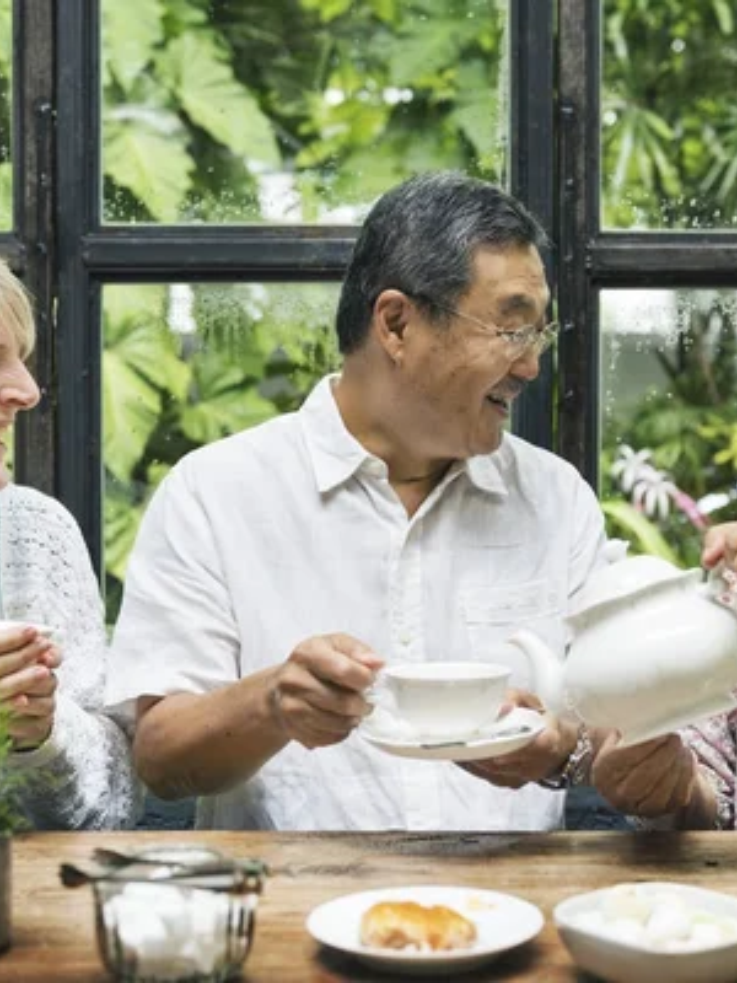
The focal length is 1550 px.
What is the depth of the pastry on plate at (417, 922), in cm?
142.2
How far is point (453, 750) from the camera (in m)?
1.638
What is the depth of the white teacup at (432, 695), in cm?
166.1
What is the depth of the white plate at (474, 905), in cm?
147.6
